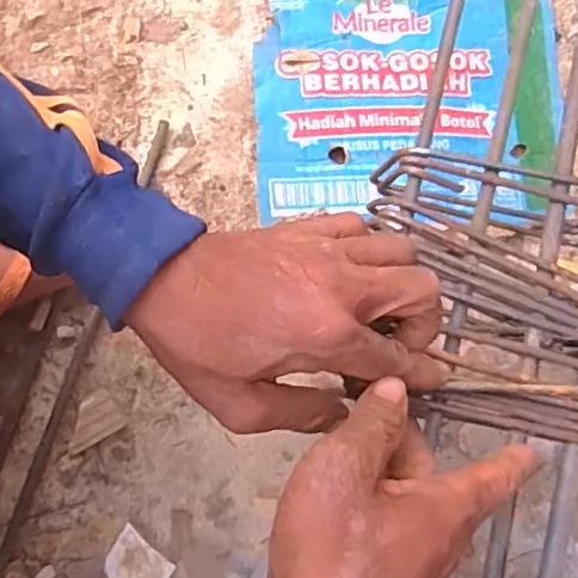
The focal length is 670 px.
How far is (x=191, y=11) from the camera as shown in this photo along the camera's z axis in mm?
582

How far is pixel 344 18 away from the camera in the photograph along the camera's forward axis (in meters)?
0.56

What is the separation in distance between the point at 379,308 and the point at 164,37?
0.39 metres

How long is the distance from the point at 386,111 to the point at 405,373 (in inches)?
11.95

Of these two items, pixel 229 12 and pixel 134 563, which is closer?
pixel 134 563

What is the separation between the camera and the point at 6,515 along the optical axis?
0.54 m

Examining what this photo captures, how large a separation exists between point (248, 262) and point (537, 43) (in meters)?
0.43

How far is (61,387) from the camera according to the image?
546 millimetres

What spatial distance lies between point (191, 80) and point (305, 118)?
11.2 cm

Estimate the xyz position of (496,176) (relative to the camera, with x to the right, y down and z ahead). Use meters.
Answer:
(0.113, -0.063, 0.379)

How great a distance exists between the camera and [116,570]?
529 mm

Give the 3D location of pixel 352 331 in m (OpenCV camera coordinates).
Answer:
(0.026, 0.017, 0.283)

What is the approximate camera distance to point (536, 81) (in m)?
0.58

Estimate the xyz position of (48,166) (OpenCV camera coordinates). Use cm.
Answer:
(-10.0, -5.1, 27.1)

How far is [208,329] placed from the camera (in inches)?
10.95

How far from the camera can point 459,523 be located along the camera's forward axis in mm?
267

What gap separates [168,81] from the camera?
57.5cm

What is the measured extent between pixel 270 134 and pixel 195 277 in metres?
0.28

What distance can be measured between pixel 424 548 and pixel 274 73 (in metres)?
0.40
